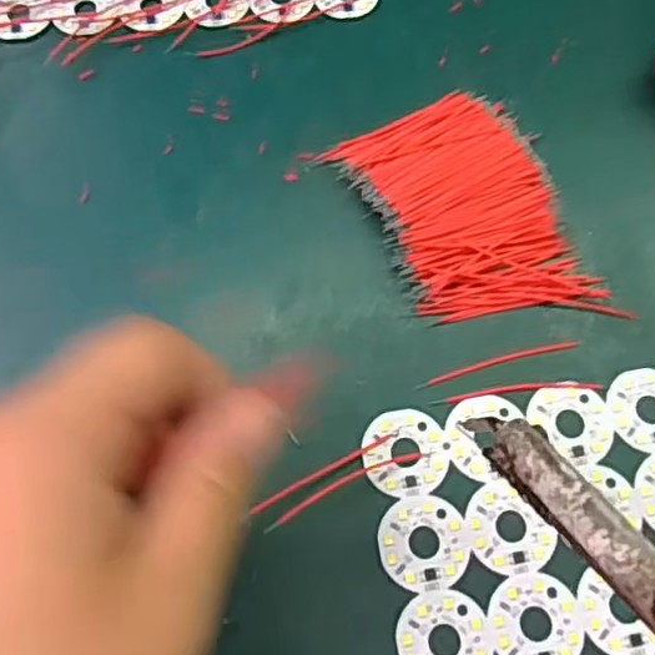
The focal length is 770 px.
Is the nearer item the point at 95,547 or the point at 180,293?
the point at 95,547

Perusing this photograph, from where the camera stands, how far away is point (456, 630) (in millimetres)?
262

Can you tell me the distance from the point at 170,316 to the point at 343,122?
114mm

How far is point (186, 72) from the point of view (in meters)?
0.336

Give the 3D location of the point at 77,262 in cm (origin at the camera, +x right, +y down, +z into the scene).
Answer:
(-10.0, -2.6, 30.7)

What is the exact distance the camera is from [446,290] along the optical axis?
0.299 meters

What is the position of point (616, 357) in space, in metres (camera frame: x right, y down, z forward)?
(0.111, 0.011, 0.294)

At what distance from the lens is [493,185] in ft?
0.998

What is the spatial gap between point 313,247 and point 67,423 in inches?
6.57

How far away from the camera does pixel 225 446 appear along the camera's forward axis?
0.603 ft

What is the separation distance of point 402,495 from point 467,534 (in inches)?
1.00

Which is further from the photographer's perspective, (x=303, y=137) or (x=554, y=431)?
(x=303, y=137)

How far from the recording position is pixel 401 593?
26.6 cm

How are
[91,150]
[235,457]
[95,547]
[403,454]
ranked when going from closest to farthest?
[95,547], [235,457], [403,454], [91,150]

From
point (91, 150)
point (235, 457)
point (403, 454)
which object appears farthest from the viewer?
point (91, 150)

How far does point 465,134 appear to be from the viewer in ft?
1.020

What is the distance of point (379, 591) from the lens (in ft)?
0.873

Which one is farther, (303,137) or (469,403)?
(303,137)

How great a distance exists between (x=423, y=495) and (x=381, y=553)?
24 millimetres

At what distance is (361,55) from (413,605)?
9.09 inches

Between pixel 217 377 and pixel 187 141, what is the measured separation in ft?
0.551

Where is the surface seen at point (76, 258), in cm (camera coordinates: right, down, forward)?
(-10.1, -2.8, 30.8)

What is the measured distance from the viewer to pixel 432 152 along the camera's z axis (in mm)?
309
